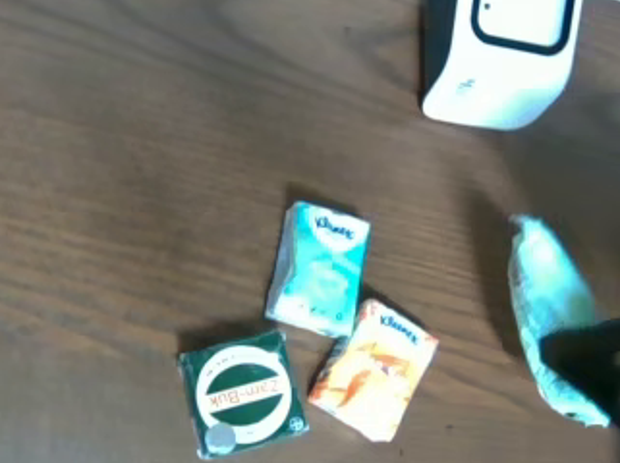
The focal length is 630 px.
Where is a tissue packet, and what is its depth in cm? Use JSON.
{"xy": [317, 276], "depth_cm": 37.5}
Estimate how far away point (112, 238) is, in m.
0.39
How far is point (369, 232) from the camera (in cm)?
42.7
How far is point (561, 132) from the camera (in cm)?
47.9
